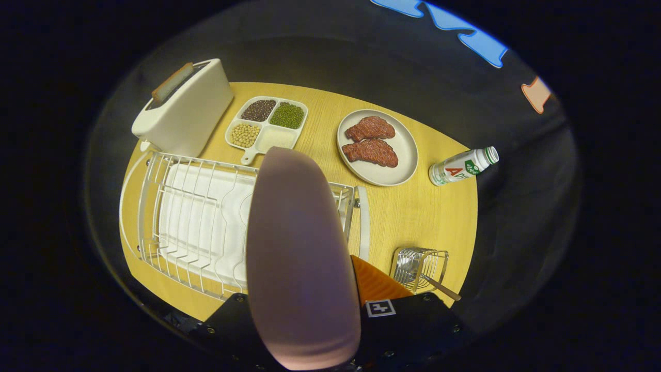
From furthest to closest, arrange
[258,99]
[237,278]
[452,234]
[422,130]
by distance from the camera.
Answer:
[422,130] → [452,234] → [258,99] → [237,278]

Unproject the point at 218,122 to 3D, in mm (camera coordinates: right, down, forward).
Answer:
(-288, -196, 305)

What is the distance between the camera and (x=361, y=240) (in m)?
0.190

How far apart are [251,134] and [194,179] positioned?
16.3 cm

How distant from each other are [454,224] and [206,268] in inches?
24.43

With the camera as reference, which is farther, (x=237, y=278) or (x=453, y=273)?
(x=453, y=273)

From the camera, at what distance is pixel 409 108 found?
17.47 inches

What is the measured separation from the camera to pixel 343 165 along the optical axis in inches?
13.69

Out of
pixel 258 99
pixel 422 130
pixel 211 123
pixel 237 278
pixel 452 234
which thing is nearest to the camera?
pixel 237 278

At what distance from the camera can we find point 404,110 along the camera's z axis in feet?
1.494

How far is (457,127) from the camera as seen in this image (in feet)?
1.507

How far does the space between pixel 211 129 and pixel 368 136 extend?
363 mm

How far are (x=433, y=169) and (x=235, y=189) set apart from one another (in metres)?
0.452

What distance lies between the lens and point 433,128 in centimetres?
45.7

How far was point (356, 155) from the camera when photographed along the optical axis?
1.104ft

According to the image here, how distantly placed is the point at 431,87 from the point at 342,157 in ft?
1.221

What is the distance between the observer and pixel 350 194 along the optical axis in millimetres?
260

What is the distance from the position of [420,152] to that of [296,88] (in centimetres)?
39.9

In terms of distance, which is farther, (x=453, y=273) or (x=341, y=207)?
(x=453, y=273)

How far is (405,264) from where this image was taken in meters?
0.299

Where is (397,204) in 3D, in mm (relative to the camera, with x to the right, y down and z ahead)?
(136, 29, 356)

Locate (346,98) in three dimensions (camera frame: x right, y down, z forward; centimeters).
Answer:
(2.8, -29.4, 39.6)
